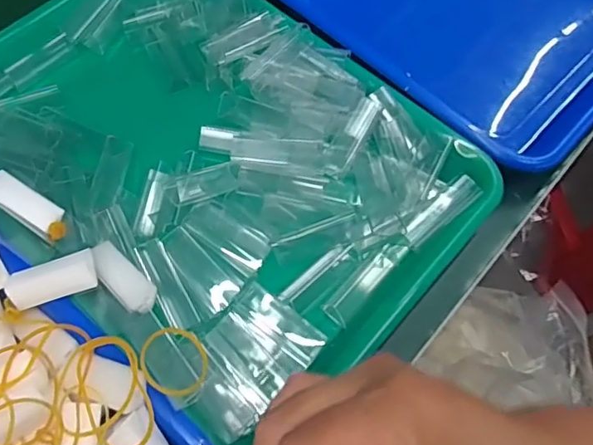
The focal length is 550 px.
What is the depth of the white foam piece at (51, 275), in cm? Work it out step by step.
Edge pixels: (5, 295), (95, 267)
Real span: about 5.0 cm
Span in the image = sqrt((95 - 5)^2 + (295 - 267)^2) = 94 px
Distance from the camera = focal length * real span / span in the image = 550 * 5.0 / 94 = 29.3 cm
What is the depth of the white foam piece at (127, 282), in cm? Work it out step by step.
Edge pixels: (92, 248), (152, 309)
Real span: about 4.7 cm
Span in the image = sqrt((152 - 92)^2 + (309 - 248)^2) = 86 px
Distance from the camera = focal length * real span / span in the image = 550 * 4.7 / 86 = 30.1 cm
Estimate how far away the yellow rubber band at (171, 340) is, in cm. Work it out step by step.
Edge pixels: (174, 327), (174, 399)
Real span: about 3.7 cm
Span in the image = 399 - 327 = 72 px
Distance from the camera = focal length * real span / span in the image = 550 * 3.7 / 72 = 28.3 cm
